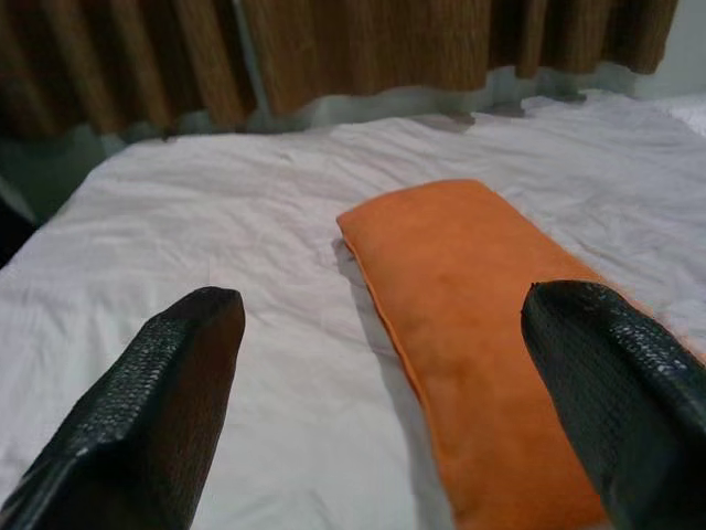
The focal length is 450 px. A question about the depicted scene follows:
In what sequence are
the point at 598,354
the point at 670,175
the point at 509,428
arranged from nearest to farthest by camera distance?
the point at 598,354, the point at 509,428, the point at 670,175

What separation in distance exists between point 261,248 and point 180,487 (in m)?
0.619

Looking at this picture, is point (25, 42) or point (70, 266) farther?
point (25, 42)

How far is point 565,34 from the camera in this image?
944 mm

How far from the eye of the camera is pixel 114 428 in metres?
0.057

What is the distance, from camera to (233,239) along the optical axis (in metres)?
0.701

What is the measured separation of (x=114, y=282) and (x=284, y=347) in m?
0.299

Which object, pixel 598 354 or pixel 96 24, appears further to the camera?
pixel 96 24

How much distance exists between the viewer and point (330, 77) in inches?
40.42

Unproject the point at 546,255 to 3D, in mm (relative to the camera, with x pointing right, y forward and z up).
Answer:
(187, 441, 10)

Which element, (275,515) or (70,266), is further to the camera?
(70,266)

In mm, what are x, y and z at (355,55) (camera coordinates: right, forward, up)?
(-4, 976, 459)

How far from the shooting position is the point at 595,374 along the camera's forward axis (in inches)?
2.91

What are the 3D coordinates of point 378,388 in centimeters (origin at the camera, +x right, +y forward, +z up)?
(2.1, 44.7, -12.2)

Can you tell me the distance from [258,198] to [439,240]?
43.0cm

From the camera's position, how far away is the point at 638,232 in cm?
63.6

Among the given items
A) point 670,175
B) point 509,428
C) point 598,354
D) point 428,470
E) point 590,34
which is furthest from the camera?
point 590,34

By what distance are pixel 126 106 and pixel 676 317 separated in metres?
1.070

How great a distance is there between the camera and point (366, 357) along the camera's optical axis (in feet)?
1.589

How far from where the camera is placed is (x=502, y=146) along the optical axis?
35.94 inches

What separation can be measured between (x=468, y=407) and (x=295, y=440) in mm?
170

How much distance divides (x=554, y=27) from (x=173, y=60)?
0.817 metres

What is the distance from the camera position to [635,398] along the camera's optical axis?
0.211 feet
